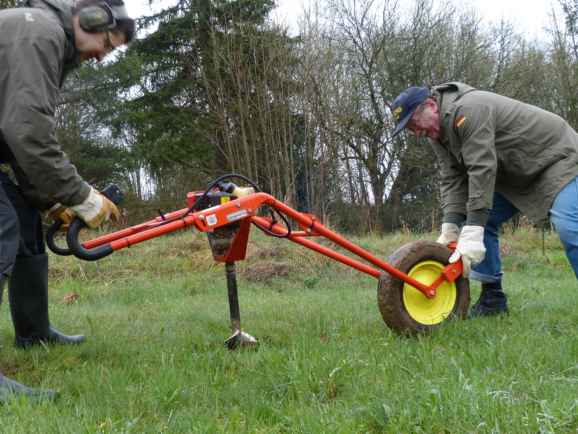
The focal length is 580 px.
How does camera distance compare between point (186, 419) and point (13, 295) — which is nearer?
point (186, 419)

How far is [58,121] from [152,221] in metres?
15.5

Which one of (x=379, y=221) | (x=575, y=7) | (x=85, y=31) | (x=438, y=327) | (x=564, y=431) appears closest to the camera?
(x=564, y=431)

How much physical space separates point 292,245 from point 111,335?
5.68 m

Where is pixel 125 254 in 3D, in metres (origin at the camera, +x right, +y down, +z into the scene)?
(-2.51, 0.58, 8.93)

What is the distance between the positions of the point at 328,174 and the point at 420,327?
1357 centimetres

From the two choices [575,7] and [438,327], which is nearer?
[438,327]

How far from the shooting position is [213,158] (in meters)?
18.4

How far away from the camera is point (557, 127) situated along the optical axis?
427 centimetres

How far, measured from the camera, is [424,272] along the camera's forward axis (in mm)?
4311

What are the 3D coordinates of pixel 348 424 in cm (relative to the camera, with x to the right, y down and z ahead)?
(23, 80, 225)

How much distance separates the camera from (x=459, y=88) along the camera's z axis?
4.40 meters

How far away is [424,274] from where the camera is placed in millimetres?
4311

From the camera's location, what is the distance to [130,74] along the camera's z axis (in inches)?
784

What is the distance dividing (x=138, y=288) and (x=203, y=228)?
160 inches

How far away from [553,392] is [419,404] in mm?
614

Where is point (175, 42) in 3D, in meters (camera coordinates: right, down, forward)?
(-3.86, -5.92, 19.66)

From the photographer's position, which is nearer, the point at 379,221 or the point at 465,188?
the point at 465,188

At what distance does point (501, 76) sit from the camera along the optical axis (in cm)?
2327

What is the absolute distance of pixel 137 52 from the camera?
2019 centimetres

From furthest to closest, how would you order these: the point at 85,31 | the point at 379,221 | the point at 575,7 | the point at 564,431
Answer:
the point at 575,7, the point at 379,221, the point at 85,31, the point at 564,431

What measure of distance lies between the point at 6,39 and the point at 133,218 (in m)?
14.9

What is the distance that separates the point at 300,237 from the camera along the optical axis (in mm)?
3940
